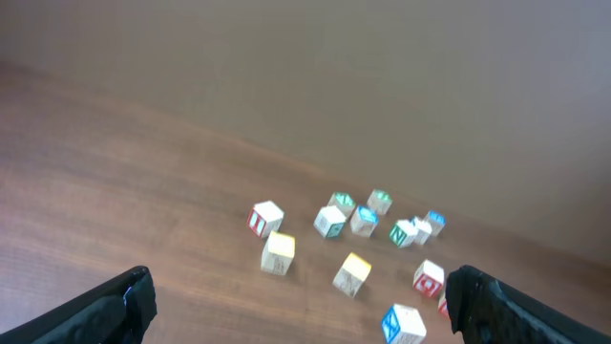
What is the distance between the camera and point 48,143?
393 mm

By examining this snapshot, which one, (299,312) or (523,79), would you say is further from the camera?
(523,79)

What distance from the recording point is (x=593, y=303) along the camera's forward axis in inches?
23.55

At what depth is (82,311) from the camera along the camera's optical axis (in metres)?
0.066

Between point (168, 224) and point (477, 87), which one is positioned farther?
point (477, 87)

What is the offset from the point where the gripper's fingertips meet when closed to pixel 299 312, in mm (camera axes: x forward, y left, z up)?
(223, 7, -110)

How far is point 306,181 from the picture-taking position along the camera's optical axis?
0.581 meters

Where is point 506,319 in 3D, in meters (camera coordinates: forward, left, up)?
(0.072, -0.047, -0.034)

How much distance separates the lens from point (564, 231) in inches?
29.53

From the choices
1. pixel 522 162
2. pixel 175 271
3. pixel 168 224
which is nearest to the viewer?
pixel 175 271

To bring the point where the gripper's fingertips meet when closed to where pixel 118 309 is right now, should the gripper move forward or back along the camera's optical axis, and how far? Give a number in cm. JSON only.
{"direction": "back", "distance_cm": 1.8}

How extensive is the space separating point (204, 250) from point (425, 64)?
0.487m

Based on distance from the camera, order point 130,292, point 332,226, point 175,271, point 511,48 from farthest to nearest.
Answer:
point 511,48, point 332,226, point 175,271, point 130,292

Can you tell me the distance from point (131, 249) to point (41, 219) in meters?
0.088

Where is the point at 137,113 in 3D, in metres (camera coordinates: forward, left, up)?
(0.557, 0.305, 0.108)

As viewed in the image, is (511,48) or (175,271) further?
(511,48)

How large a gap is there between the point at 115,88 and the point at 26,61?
15.0 centimetres

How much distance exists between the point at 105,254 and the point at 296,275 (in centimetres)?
19.7

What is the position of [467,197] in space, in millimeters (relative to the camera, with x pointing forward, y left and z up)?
(700, -364, -55)

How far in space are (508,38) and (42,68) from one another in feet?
2.740

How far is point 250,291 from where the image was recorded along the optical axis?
317 millimetres

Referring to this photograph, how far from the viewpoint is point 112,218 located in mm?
329

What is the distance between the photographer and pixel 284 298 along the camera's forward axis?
12.86 inches

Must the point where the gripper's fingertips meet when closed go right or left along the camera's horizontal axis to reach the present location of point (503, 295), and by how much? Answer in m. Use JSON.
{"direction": "right", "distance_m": 0.048}

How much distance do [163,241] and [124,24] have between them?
1.335 feet

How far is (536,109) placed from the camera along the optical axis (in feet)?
1.988

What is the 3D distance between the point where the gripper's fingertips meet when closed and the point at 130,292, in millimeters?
48
